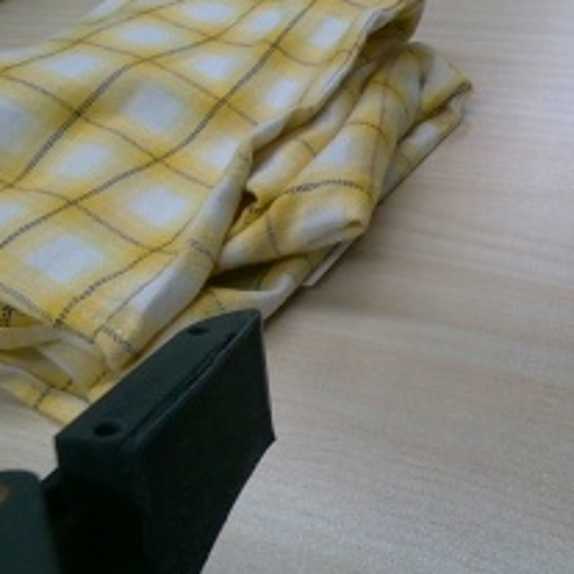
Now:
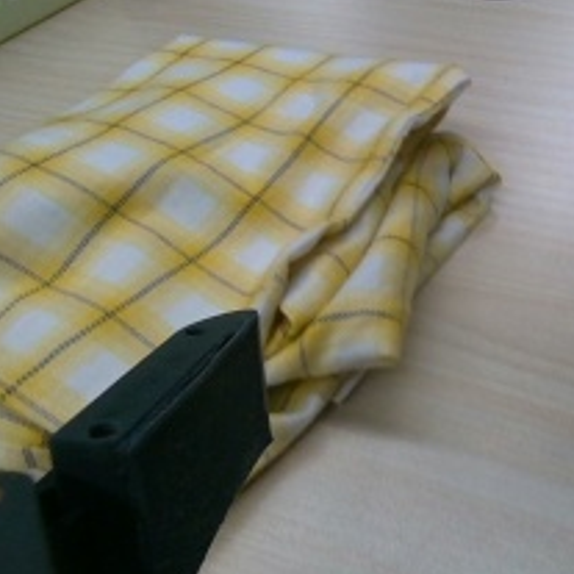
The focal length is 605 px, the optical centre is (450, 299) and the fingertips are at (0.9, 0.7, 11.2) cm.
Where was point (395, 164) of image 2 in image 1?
[362, 61]
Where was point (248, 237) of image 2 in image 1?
[216, 138]
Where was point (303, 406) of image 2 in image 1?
[275, 284]
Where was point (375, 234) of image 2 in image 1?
[343, 122]
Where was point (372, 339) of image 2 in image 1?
[340, 205]
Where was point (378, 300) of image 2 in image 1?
[345, 172]
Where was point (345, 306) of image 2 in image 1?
[310, 178]
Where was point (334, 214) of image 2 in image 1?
[300, 104]
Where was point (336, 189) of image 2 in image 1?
[303, 88]
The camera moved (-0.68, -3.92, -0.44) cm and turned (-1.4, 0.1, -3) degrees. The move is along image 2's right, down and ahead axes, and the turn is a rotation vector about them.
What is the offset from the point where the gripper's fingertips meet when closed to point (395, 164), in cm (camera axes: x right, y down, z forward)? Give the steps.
Match in image 1: (362, 61)
Lens distortion: small
Corrected for the turn = (362, 61) rotated by (1.4, -0.1, 3) degrees = (373, 39)
Disparity in y = 39 - 164 = -125 px
Pixels from centre = 39 - 299 = -260 px
Depth = (focal length * move down - pixels from centre * move ahead) / disparity = (605 * (-3.92) - (-260) * (-0.44)) / (-125) = (-2371.6 - 114.4) / (-125) = -2486 / (-125) = 19.9 cm
Right of the camera = (x - centre x) * depth / focal length = (395 - 450) * 19.9 / 605 = -1.8 cm
Down from the camera = (y - centre y) * depth / focal length = (164 - 299) * 19.9 / 605 = -4.4 cm
From the fingertips = (right, down, depth) - fingertips = (-1.8, -4.4, 19.9) - (0.9, 0.7, 11.2) = (-2.7, -5.1, 8.7) cm
Between the fingers? no
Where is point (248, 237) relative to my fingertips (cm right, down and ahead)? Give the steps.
Match in image 1: (216, 138)
Lens distortion: small
Corrected for the turn = (216, 138) rotated by (1.4, -0.1, 3) degrees = (222, 110)
Disparity in y = 110 - 237 = -127 px
Pixels from centre = 110 - 299 = -189 px
Depth = (focal length * move down - pixels from centre * move ahead) / disparity = (605 * (-3.92) - (-189) * (-0.44)) / (-127) = (-2371.6 - 83.16) / (-127) = -2454.76 / (-127) = 19.3 cm
Right of the camera = (x - centre x) * depth / focal length = (248 - 450) * 19.3 / 605 = -6.4 cm
Down from the camera = (y - centre y) * depth / focal length = (237 - 299) * 19.3 / 605 = -2.0 cm
From the fingertips = (right, down, depth) - fingertips = (-6.4, -2.0, 19.3) - (0.9, 0.7, 11.2) = (-7.3, -2.7, 8.1) cm
Between the fingers? no
